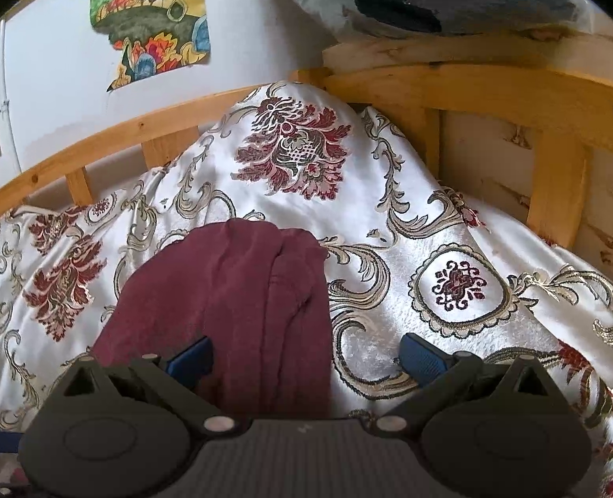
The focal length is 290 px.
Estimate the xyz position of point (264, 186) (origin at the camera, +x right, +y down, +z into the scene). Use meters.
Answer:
(-0.048, -0.071, 0.330)

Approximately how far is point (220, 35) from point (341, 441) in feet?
2.283

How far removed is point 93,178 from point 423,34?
62.7cm

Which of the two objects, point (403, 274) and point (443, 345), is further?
point (403, 274)

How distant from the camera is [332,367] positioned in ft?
0.444

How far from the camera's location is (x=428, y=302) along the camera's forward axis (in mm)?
165

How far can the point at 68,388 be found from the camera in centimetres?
5.2

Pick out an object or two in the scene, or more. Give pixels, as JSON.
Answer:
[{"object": "garment", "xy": [240, 311]}]

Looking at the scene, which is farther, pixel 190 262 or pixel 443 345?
pixel 190 262

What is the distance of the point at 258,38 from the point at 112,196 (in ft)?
1.469

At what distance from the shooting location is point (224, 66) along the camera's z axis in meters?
0.527

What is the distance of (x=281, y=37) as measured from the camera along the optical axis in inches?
20.81

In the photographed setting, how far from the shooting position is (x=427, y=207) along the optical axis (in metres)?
0.241

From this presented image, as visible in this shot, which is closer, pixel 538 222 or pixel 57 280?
pixel 538 222

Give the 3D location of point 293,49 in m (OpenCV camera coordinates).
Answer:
(-0.029, -0.450, 0.549)

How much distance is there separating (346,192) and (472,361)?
0.869ft

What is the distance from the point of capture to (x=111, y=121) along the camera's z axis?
49.2 cm

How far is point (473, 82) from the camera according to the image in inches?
8.19
